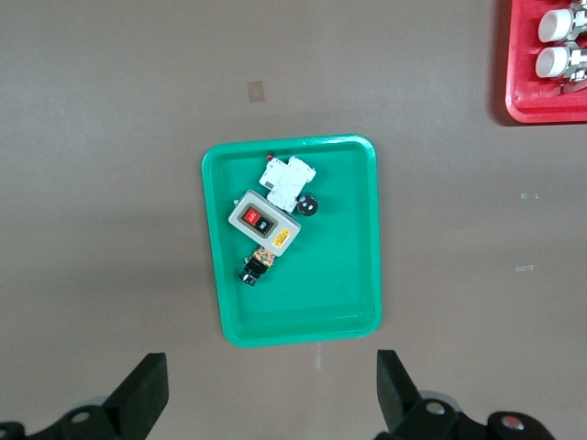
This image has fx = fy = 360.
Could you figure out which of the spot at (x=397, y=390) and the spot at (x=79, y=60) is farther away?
the spot at (x=79, y=60)
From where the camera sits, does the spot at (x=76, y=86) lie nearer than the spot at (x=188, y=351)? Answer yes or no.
yes
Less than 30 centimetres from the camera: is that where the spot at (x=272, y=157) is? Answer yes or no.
no
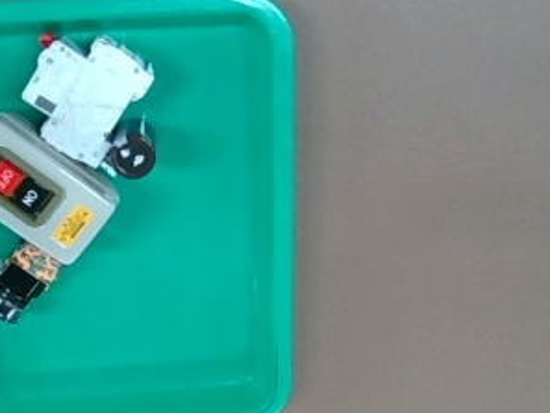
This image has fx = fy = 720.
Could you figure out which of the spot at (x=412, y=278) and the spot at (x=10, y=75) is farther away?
the spot at (x=412, y=278)
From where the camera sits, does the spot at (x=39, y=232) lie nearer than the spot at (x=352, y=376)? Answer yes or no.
yes
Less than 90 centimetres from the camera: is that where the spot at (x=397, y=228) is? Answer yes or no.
yes
